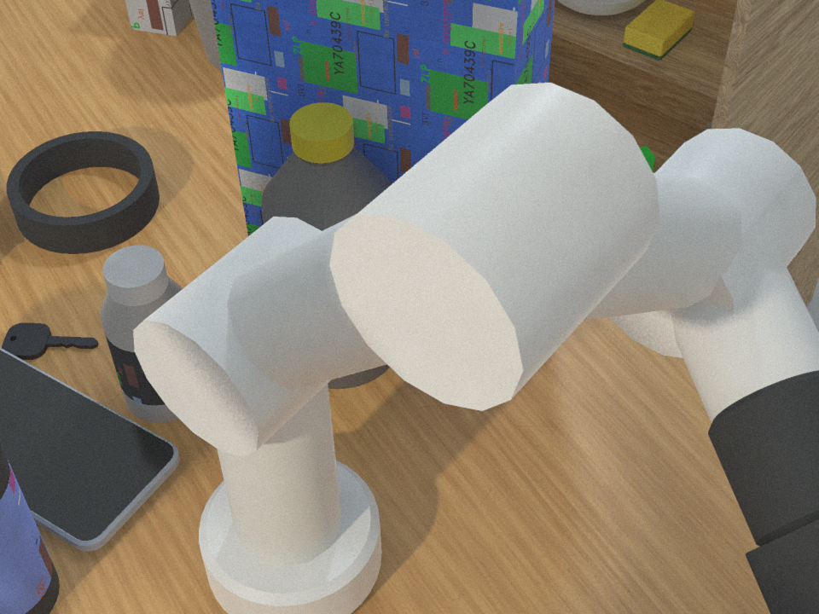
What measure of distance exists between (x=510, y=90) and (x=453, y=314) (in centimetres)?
7.5

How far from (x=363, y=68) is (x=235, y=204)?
20.6 centimetres

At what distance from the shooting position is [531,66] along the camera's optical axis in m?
0.584

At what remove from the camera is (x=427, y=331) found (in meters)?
0.321

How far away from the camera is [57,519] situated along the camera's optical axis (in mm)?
592

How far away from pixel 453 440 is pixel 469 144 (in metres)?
0.332

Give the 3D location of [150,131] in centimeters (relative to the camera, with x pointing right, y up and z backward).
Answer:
(-17.8, 12.0, -81.8)

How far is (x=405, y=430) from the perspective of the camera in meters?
0.637

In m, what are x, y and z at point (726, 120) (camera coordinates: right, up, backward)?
(0.310, 0.182, -1.168)

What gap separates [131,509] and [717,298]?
316mm

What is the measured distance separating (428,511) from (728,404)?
208 mm

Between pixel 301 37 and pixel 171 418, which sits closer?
pixel 301 37

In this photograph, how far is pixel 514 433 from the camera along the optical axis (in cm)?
63.4

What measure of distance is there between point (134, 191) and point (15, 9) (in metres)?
0.281

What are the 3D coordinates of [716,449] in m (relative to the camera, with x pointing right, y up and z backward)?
(0.115, -0.053, -0.446)

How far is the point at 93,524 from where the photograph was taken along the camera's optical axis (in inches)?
23.21

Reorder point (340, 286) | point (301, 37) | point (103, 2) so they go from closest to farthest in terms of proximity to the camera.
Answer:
point (340, 286) < point (301, 37) < point (103, 2)

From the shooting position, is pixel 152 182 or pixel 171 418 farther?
pixel 152 182

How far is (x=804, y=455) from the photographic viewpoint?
413 millimetres

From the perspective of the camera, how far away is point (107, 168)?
0.792 m

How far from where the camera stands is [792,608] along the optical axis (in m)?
0.411

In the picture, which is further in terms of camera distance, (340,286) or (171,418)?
(171,418)

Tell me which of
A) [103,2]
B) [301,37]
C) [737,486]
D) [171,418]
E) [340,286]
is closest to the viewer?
[340,286]
